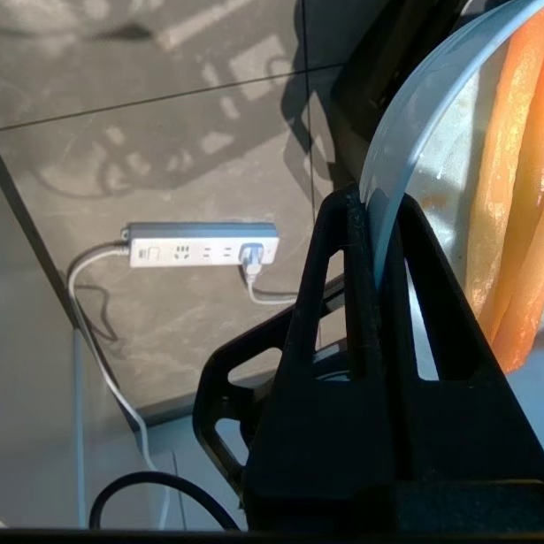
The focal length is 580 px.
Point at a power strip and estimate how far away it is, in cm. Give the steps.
Pixel: (166, 244)
Opposite edges: (128, 245), (277, 245)
Span in pixels = 277 − 128 = 149 px
Real span ≈ 21.4 cm
Depth = focal length × real span ÷ span in pixels = 580 × 21.4 ÷ 149 = 83.3 cm
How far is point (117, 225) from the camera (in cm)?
78.1
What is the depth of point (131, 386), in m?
1.037
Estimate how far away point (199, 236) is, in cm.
81.8
